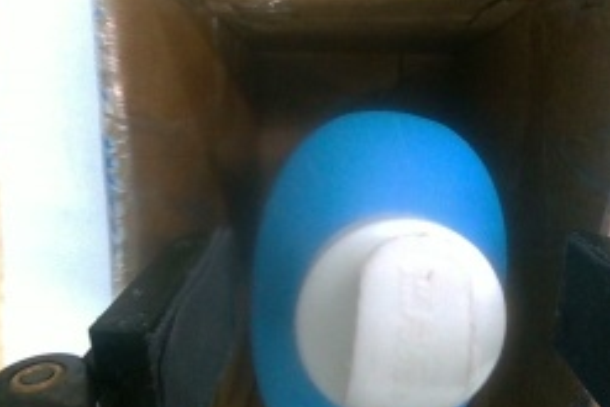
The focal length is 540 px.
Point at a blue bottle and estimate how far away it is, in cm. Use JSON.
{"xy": [379, 191], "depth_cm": 9.9}
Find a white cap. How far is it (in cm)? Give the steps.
Location: (401, 312)
Opposite edges: (297, 321), (505, 321)
Apparent size = 505 - 297 = 208 px
Physical size ≈ 3.1 cm
Distance = focal length * physical size / apparent size = 540 * 3.1 / 208 = 8.0 cm
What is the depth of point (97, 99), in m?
0.265
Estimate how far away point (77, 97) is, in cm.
26.5
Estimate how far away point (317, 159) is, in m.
0.107
